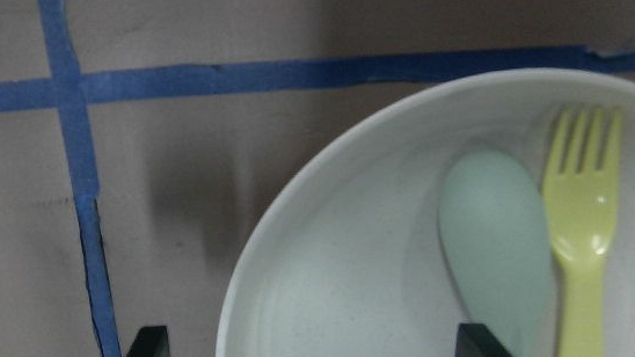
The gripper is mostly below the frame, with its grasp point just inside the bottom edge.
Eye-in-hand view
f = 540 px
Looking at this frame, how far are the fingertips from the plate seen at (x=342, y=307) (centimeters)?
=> Approximately 5.1 cm.
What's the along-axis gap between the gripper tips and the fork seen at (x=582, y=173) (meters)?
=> Approximately 0.033 m.
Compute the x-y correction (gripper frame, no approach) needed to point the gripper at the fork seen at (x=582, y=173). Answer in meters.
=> Right by 0.091 m; up by 0.046 m.
